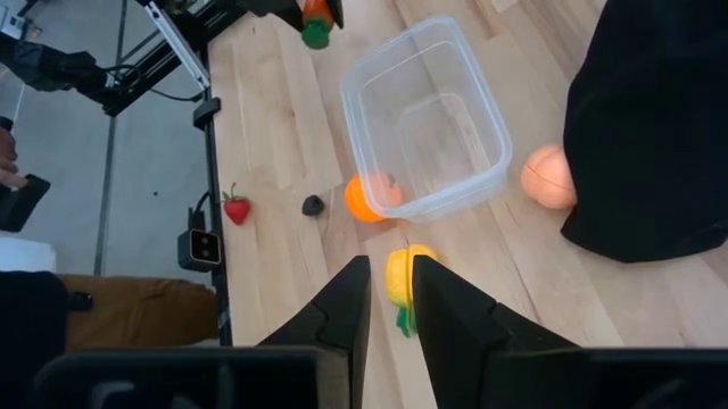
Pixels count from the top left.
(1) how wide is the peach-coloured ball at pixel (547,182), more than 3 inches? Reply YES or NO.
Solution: NO
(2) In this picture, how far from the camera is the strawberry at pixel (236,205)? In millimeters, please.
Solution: 483
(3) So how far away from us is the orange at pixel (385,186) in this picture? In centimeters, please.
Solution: 34.6
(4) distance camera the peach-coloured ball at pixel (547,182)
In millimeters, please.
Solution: 287
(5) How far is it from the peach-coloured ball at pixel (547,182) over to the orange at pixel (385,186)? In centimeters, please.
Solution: 13.7
